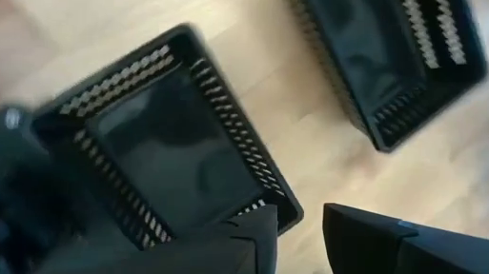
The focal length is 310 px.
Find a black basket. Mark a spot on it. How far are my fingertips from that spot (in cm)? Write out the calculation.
Where the fingertips would meet: at (296, 220), depth ≈ 11.0 cm
Black basket: at (150, 177), depth ≈ 25.0 cm
Ahead = object depth - fingertip depth = 25.0 - 11.0 = 14.0 cm
Right of the fingertips ≈ -10.6 cm
Down from the fingertips ≈ -1.0 cm
Total distance = √(ahead² + right² + down²) = √(14.0² + (-10.6)² + (-1.0)²) = 17.6 cm
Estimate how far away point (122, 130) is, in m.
0.23
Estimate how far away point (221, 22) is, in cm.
23.7
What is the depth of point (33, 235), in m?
0.20
